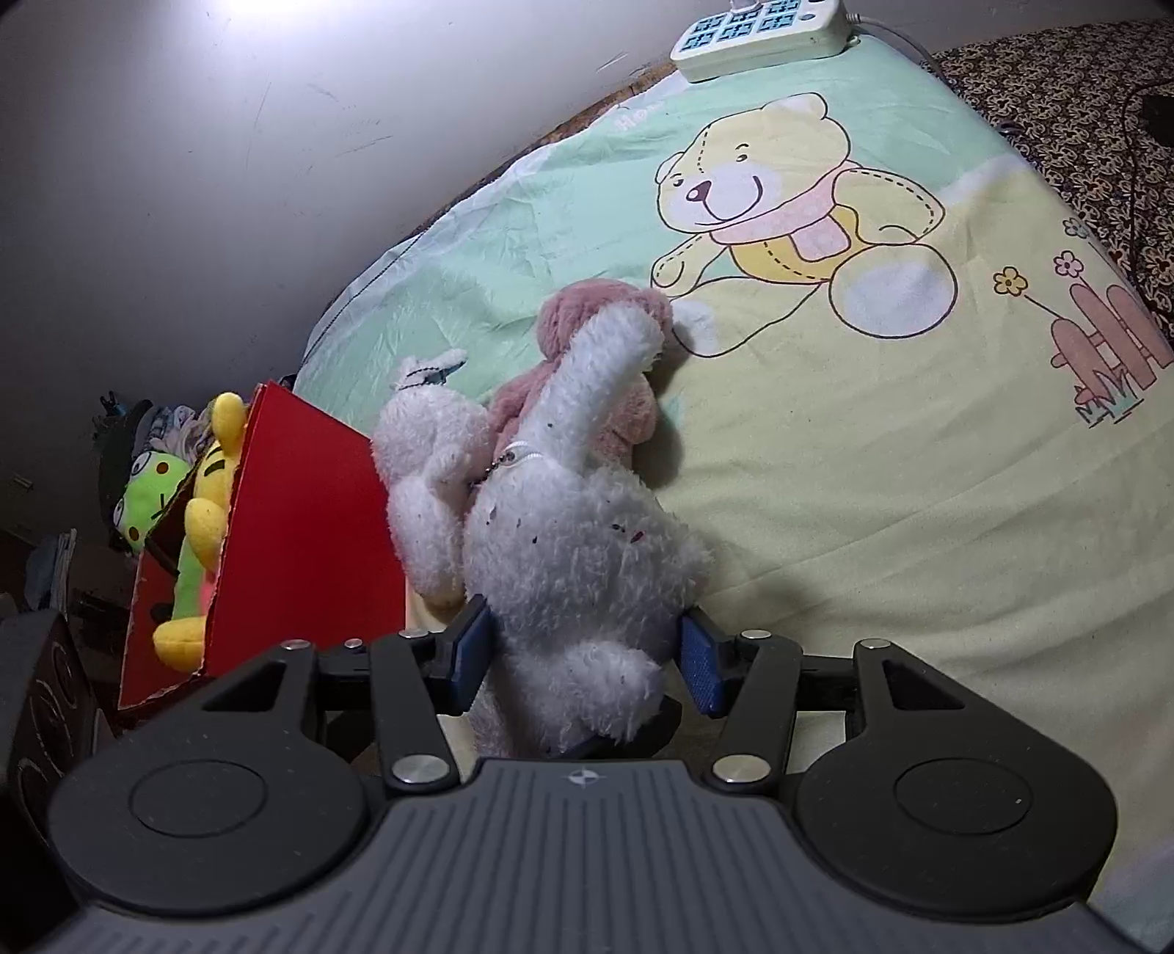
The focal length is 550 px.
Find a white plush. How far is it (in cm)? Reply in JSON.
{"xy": [585, 574], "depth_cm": 12.7}
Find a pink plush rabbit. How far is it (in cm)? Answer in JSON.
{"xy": [569, 310], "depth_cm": 26.8}
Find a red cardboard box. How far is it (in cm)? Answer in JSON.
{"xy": [307, 558], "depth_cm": 28.8}
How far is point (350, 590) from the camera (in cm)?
30.7
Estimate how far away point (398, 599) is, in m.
0.338
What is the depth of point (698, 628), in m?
0.120
